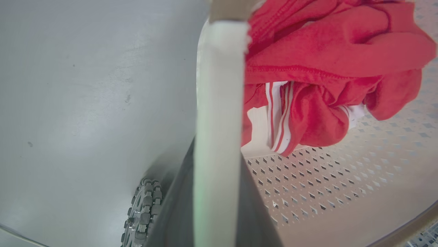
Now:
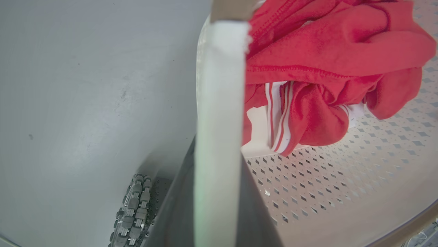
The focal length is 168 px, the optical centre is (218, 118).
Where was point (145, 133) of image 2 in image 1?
[151, 139]
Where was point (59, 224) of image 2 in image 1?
[68, 222]
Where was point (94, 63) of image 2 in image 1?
[91, 65]
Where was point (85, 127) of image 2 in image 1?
[87, 133]
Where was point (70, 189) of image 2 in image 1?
[76, 192]
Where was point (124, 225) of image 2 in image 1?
[133, 243]
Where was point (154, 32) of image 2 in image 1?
[159, 26]
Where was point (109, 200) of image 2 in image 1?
[116, 201]
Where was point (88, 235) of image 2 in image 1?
[98, 230]
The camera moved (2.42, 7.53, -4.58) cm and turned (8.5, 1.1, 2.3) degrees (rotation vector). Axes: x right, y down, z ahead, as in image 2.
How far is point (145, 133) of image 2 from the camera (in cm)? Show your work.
In image 1: (151, 139)
Lens distortion: small
Without the rotation = (151, 139) rotated by (-8.5, -1.1, -2.3) degrees = (146, 168)
Parallax in y = 168 − 133 = 35 px
Pixels from centre = 168 − 118 = 50 px
Depth = (focal length × move down − pixels from centre × move ahead) ÷ parallax = (168 × 7.53 − 50 × (-4.58)) ÷ 35 = (1265.04 − (-229)) ÷ 35 = 1494.04 ÷ 35 = 42.7 cm
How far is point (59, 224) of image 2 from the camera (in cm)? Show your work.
In image 1: (68, 222)
Lens distortion: too large to triangulate
Depth ≈ 42.7 cm
